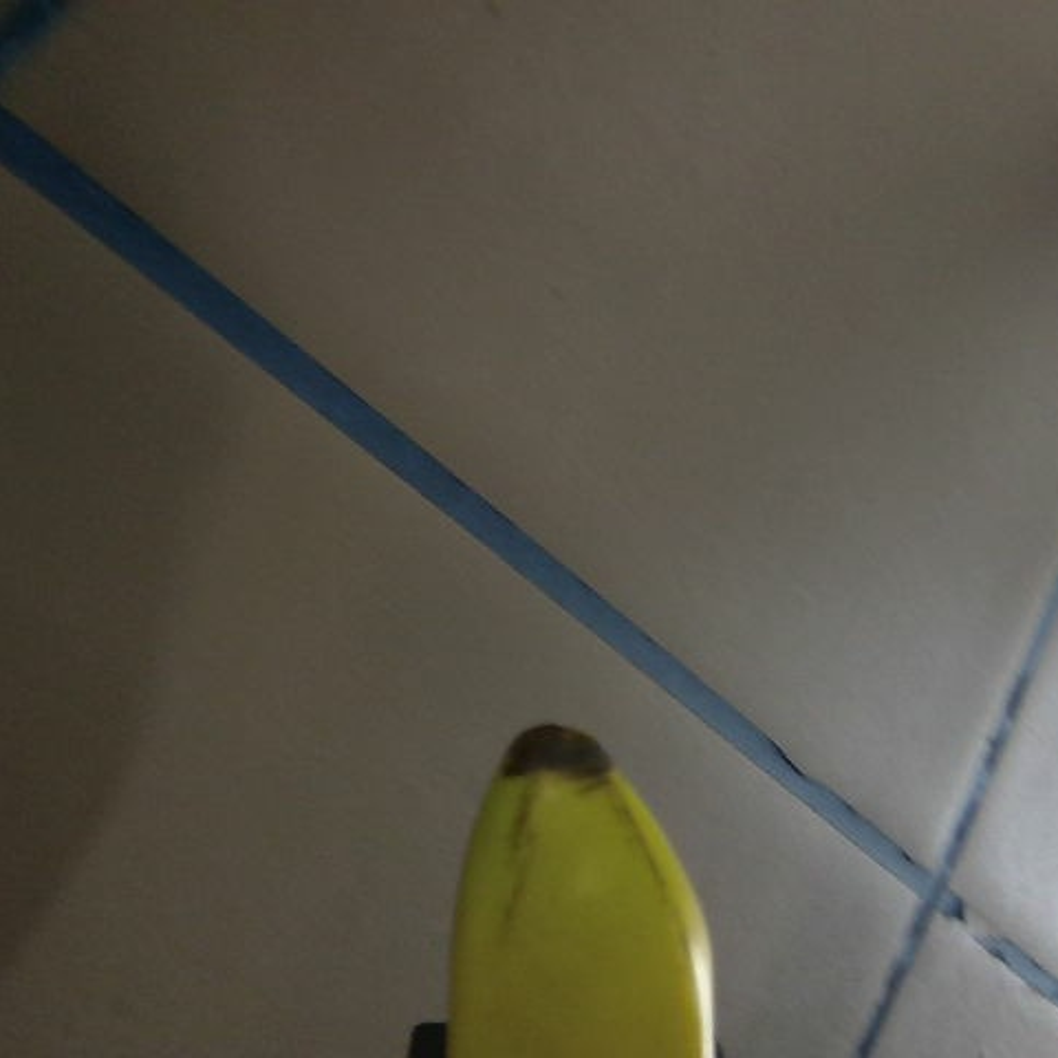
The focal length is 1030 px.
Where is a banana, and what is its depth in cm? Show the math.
Position in the image: (583, 953)
Edges: (459, 891), (693, 891)
Apparent size = 693 - 459 = 234 px
Real size ≈ 2.7 cm
Depth = focal length * real size / apparent size = 1030 * 2.7 / 234 = 11.9 cm
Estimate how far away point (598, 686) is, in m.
0.306
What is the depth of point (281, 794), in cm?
25.7
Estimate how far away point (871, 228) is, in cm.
34.9
